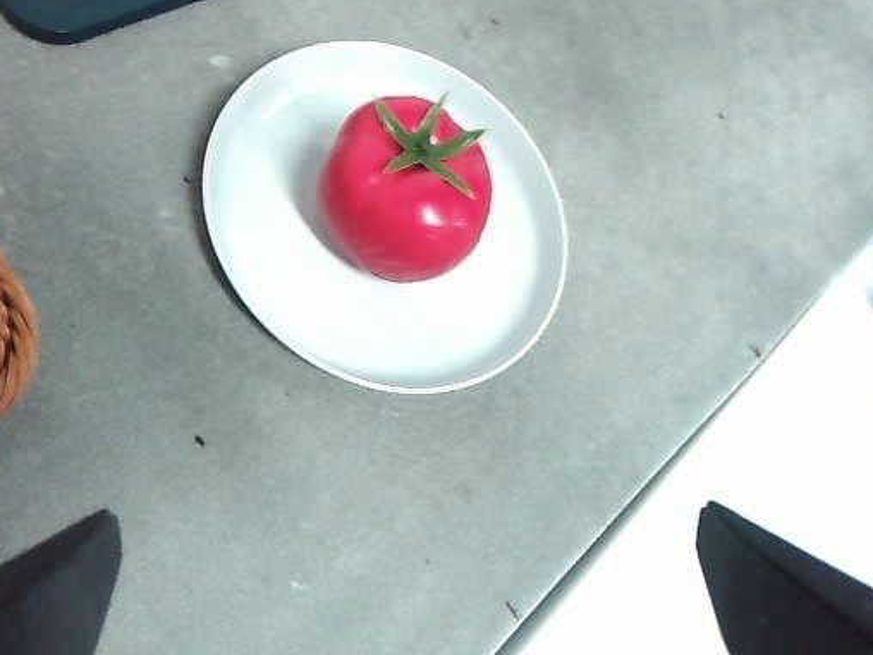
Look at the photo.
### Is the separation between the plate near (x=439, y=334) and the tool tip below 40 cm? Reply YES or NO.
YES

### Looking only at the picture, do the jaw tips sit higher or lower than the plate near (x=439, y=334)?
lower

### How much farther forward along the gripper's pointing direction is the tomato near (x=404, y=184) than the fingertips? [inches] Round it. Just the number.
9

